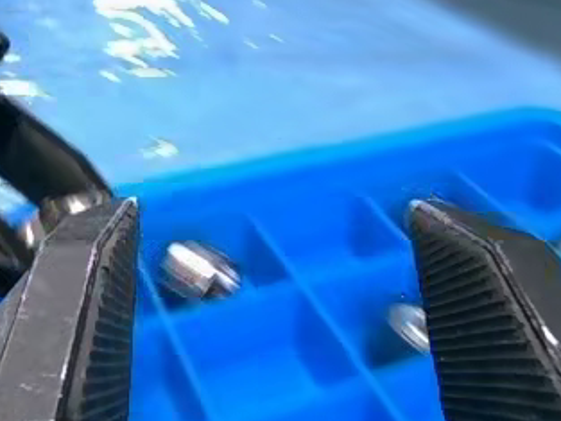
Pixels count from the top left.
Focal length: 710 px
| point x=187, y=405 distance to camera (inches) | 9.0 |
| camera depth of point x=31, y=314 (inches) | 2.8 |
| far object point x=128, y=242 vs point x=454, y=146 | point x=454, y=146 |
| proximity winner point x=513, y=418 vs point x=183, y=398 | point x=513, y=418 |
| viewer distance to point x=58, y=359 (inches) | 2.6 |
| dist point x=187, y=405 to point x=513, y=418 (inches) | 6.6 |
